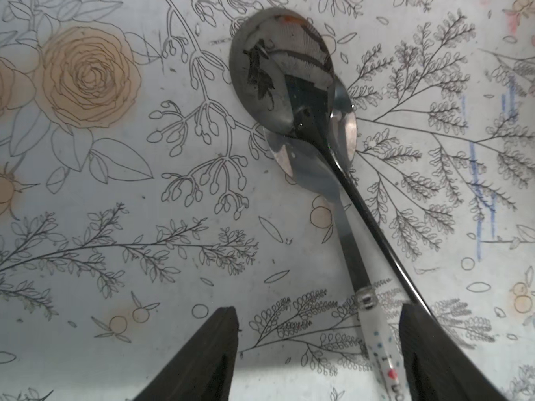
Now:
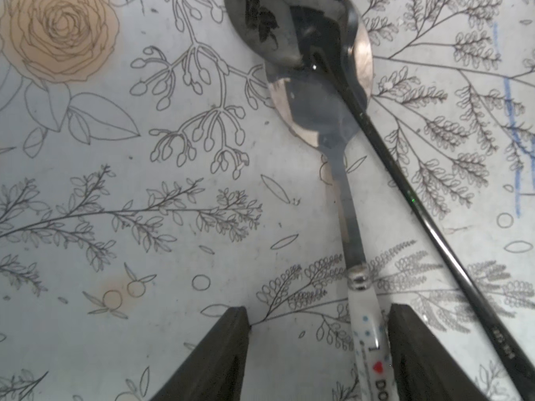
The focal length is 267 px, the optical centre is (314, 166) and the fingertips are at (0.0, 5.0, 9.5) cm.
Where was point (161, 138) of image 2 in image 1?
[172, 181]
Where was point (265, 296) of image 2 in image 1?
[257, 325]
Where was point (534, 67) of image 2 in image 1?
[495, 134]
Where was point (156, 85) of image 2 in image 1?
[171, 134]
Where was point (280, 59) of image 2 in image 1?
[274, 120]
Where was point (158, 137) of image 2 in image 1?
[169, 180]
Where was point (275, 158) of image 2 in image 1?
[272, 202]
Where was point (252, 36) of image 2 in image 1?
[251, 91]
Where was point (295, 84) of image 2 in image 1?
[293, 143]
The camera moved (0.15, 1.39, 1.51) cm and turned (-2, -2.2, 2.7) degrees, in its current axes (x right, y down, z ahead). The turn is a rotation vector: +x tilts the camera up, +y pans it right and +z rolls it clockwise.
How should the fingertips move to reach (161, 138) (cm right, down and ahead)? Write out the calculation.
Same point in image 1: (172, 181)
Lens distortion: small
Without the rotation = (172, 181) rotated by (2, 2.2, -2.7) degrees = (186, 178)
Disparity in y = 178 − 138 = 40 px
Pixels from centre = 178 − 166 = 12 px
Depth = (focal length × move down − pixels from centre × move ahead) ÷ disparity = (267 × 1.39 − 12 × 1.51) ÷ 40 = (371.13 − 18.12) ÷ 40 = 353.01 ÷ 40 = 8.8 cm
Right of the camera = (x − centre x) × depth ÷ focal length = (161 − 314) × 8.8 ÷ 267 = -5.0 cm
Down from the camera = (y − centre y) × depth ÷ focal length = (138 − 166) × 8.8 ÷ 267 = -0.9 cm
Offset = (right, down, depth) − fingertips = (-5.0, -0.9, 8.8) − (0.0, 5.0, 9.5) = (-5.0, -5.9, -0.7) cm
Would closing now pinch that exact spot? no
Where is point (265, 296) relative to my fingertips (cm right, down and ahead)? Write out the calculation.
Same point in image 1: (257, 325)
Lens distortion: small, but non-square pixels can throw off triangulation
Depth ≈ 9.8 cm
Right of the camera ≈ -1.8 cm
Down from the camera ≈ 4.5 cm
Offset = (right, down, depth) − fingertips = (-1.8, 4.5, 9.8) − (0.0, 5.0, 9.5) = (-1.8, -0.5, 0.3) cm
Would closing now pinch that exact spot? maybe
